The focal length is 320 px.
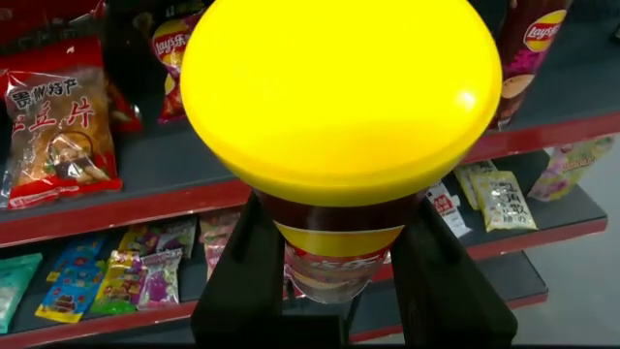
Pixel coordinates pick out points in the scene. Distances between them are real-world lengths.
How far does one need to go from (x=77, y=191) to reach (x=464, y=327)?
575mm

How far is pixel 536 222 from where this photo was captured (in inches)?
33.33

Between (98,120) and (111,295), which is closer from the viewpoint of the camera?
(98,120)

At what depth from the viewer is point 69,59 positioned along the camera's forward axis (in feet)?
1.717

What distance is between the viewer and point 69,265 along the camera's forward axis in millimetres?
856

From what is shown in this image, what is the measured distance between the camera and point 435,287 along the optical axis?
0.213ft

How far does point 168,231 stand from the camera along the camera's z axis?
0.928m

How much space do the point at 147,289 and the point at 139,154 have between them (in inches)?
16.71

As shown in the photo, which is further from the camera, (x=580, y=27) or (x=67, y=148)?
(x=580, y=27)

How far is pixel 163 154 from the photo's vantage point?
21.05 inches

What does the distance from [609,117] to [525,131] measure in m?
0.144

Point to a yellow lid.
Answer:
(338, 87)

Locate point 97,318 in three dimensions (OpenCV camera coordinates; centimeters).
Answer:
(-51.1, 33.6, 76.5)

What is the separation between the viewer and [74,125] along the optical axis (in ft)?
1.611

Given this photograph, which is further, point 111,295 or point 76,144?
point 111,295

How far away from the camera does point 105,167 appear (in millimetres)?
491

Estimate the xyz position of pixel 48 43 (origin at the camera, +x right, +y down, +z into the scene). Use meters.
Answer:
(-0.445, -0.234, 0.541)

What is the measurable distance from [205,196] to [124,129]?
10.10 inches
